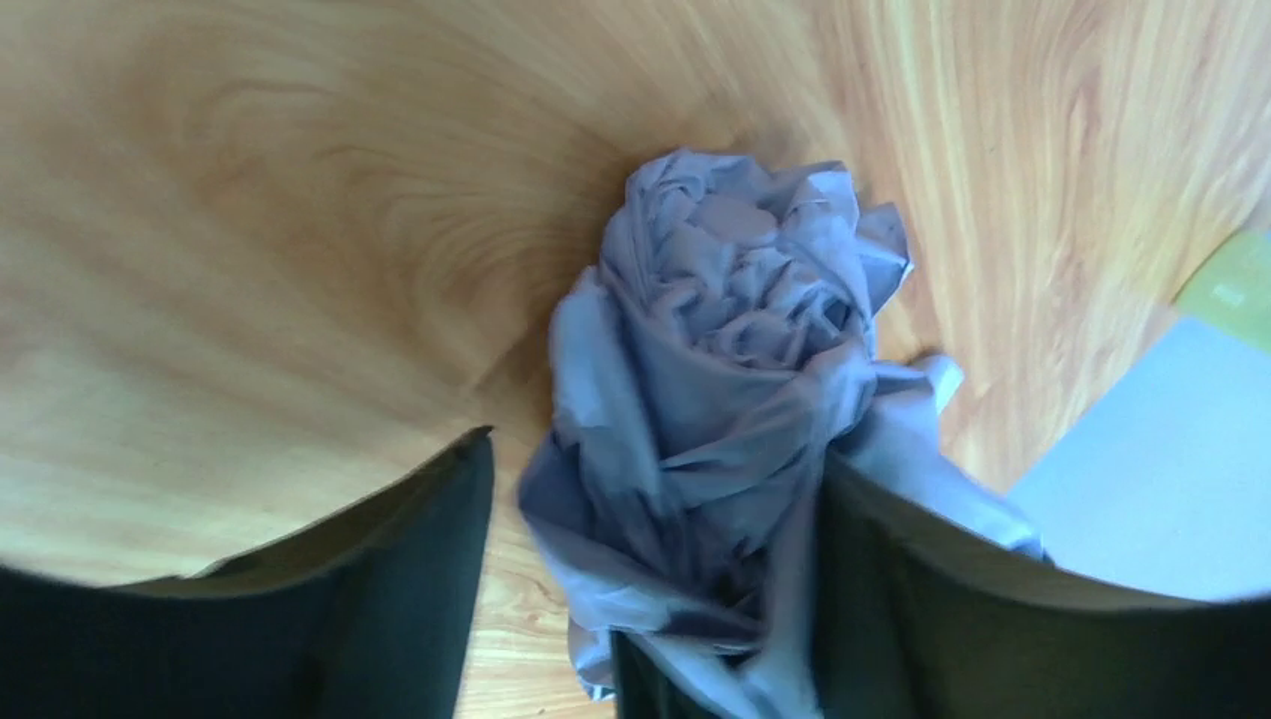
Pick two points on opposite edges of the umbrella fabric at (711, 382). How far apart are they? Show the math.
Real span ≈ 9.1 cm
Edges: (628, 186), (810, 613)
Span in pixels = sqrt((810 - 628)^2 + (613 - 186)^2) = 464 px
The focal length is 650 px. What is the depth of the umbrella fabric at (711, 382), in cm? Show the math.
Distance from the camera = focal length * real span / span in pixels = 650 * 9.1 / 464 = 12.7 cm
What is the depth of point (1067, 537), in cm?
70.4
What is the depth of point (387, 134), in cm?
10.8
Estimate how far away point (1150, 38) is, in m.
0.249
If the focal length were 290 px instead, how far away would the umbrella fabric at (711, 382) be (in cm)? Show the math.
Distance from the camera = focal length * real span / span in pixels = 290 * 9.1 / 464 = 5.7 cm
